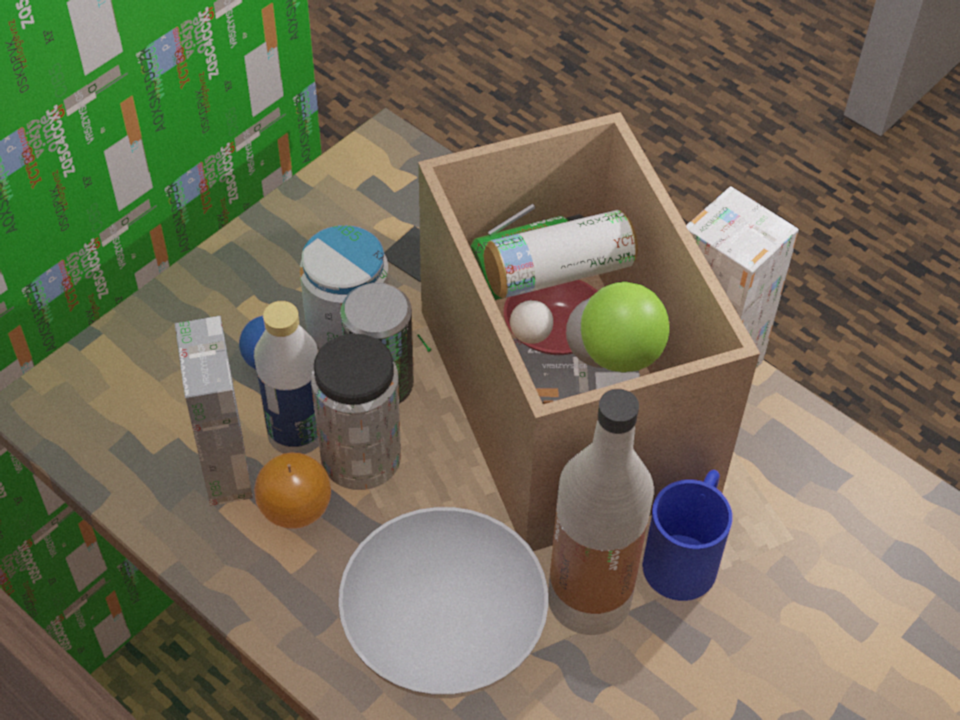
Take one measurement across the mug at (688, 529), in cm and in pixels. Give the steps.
Physical size ≈ 11.1 cm
Edges: (674, 599), (699, 481)
Apparent size = √((699 - 674)² + (599 - 481)²) = 121 px
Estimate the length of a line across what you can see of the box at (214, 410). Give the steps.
Physical size ≈ 4.1 cm
Edges: (189, 415), (236, 406)
Apparent size = √((236 - 189)² + (415 - 406)²) = 48 px
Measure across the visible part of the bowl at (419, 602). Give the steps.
Physical size ≈ 17.9 cm
Edges: (339, 602), (547, 602)
Apparent size = 547 - 339 = 208 px
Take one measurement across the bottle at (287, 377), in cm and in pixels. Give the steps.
Physical size ≈ 4.7 cm
Edges: (258, 377), (310, 377)
Apparent size = 310 - 258 = 52 px
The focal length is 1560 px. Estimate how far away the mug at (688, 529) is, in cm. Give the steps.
Depth = focal length · physical size / apparent size = 1560 · 11.1 / 121 = 143.1 cm
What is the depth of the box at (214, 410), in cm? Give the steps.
Depth = focal length · physical size / apparent size = 1560 · 4.1 / 48 = 133.2 cm
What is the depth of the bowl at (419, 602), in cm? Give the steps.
Depth = focal length · physical size / apparent size = 1560 · 17.9 / 208 = 134.2 cm
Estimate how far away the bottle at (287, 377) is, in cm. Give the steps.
Depth = focal length · physical size / apparent size = 1560 · 4.7 / 52 = 141.0 cm
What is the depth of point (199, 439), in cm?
136.7
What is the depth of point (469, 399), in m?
1.48
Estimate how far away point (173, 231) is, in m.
1.83
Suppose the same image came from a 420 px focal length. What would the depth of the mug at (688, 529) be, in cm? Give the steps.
Depth = focal length · physical size / apparent size = 420 · 11.1 / 121 = 38.5 cm
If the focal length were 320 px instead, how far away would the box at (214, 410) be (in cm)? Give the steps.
Depth = focal length · physical size / apparent size = 320 · 4.1 / 48 = 27.3 cm
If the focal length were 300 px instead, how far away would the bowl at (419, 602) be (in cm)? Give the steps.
Depth = focal length · physical size / apparent size = 300 · 17.9 / 208 = 25.8 cm
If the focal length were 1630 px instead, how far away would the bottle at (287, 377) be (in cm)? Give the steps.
Depth = focal length · physical size / apparent size = 1630 · 4.7 / 52 = 147.3 cm
